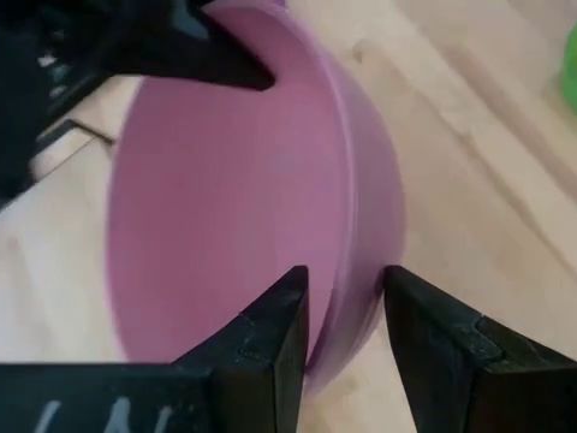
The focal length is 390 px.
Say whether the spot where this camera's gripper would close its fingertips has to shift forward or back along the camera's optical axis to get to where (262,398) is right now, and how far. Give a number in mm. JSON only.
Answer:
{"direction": "back", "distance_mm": 54}

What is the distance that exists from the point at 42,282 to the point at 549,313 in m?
0.468

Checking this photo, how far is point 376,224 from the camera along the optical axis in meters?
0.105

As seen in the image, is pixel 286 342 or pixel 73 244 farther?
pixel 73 244

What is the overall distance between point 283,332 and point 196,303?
135 millimetres

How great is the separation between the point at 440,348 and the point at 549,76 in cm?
43.9

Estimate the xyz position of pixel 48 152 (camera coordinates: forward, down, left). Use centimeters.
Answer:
(39.2, -6.2, 23.1)

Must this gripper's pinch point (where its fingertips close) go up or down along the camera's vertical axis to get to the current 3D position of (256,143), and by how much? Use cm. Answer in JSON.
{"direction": "up", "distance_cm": 5.6}

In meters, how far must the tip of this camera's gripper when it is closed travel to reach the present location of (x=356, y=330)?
0.012

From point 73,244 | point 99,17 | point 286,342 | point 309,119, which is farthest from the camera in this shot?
point 73,244

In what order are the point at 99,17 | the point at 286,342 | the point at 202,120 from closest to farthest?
1. the point at 286,342
2. the point at 99,17
3. the point at 202,120

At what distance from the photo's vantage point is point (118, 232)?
19.7 centimetres

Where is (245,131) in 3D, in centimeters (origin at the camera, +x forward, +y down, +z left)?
(19.7, -4.2, 2.1)

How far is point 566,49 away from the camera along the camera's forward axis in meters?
0.364

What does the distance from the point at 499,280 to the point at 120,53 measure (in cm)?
37.2

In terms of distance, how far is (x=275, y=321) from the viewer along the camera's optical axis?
7.4 centimetres

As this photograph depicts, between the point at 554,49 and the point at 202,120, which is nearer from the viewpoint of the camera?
the point at 202,120

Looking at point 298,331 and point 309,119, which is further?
point 309,119

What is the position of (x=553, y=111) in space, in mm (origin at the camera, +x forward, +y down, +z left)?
(382, -109, -275)

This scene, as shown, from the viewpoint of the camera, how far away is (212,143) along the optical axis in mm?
204

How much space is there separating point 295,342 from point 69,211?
0.354 m

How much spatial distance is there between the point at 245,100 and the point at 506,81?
0.346m

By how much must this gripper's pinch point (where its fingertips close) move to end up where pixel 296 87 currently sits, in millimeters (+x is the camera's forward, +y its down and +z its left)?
(63, -77, 15)

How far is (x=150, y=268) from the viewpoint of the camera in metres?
0.199

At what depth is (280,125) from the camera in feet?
0.606

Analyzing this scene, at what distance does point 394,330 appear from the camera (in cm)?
10.0

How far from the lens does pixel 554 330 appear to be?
13.59 inches
